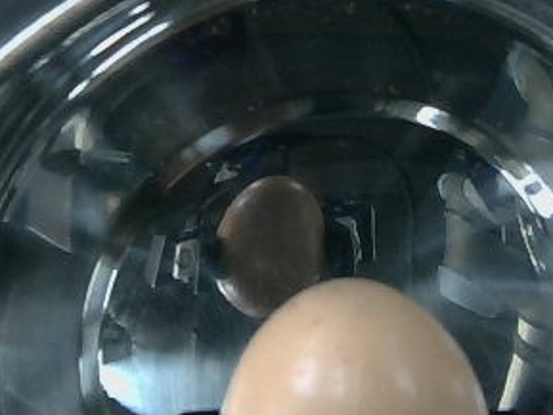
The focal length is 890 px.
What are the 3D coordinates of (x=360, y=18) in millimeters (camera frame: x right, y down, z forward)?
(20, -45, 208)

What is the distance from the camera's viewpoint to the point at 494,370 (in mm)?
243

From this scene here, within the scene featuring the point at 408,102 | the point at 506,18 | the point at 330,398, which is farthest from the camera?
the point at 408,102

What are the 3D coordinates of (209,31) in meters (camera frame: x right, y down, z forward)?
(-0.015, -0.041, 0.202)

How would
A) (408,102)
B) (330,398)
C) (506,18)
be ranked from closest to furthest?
(330,398), (506,18), (408,102)

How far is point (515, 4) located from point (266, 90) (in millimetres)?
63

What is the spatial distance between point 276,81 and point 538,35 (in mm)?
63

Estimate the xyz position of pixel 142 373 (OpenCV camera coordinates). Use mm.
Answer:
(-34, 42, 230)

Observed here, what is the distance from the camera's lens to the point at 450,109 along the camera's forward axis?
22.2 centimetres

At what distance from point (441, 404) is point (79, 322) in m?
0.114

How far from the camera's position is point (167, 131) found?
215mm

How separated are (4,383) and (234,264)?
62mm

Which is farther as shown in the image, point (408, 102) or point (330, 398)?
point (408, 102)

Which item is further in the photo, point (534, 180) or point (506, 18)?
point (534, 180)

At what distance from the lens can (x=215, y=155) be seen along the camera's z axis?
0.222 meters

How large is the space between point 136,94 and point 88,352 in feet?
0.220

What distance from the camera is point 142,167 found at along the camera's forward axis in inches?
8.54

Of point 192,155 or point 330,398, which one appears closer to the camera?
point 330,398

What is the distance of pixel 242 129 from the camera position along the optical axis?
0.221 metres

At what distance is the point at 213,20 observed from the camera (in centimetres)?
20.0

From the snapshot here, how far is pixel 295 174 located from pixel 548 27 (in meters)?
0.072

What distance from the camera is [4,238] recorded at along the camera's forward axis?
0.204m

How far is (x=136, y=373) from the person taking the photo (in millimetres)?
229
